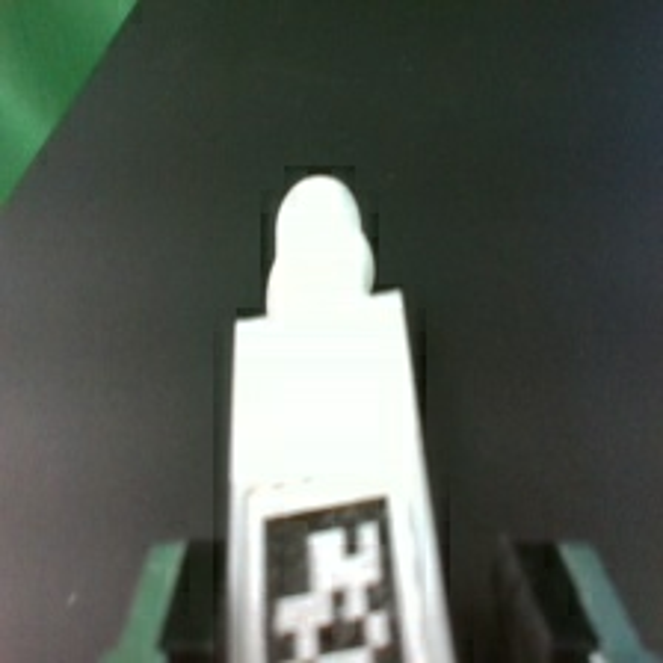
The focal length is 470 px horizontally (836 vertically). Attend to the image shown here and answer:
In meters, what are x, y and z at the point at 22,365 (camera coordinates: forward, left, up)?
(0.129, 0.086, -0.006)

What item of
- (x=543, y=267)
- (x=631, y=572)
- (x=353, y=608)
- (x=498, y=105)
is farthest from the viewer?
(x=498, y=105)

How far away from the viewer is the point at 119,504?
0.112 m

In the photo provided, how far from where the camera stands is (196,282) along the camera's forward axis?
13.4 cm

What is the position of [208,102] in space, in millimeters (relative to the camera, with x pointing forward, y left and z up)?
(164, 45, 44)

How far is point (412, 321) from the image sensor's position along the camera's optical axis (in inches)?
4.87

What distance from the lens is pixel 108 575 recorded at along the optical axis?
105 millimetres

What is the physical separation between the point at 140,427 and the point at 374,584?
0.074 meters

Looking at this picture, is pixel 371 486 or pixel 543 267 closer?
pixel 371 486

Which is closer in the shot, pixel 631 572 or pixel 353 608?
pixel 353 608

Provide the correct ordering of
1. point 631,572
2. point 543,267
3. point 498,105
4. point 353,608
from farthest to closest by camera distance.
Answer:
point 498,105 > point 543,267 > point 631,572 > point 353,608

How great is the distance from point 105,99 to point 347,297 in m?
0.120

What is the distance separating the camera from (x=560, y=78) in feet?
0.504

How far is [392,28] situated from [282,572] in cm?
13.4

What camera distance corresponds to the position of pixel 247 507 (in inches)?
2.87

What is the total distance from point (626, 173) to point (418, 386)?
0.245 feet

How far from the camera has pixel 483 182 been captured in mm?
140

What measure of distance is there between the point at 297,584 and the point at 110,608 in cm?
5.7

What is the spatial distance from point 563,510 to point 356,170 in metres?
0.079

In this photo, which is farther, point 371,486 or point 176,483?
point 176,483

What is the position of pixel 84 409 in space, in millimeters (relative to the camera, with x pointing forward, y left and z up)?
(122, 65, -12)

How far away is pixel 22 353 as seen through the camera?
0.428ft

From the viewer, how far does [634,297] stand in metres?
0.121
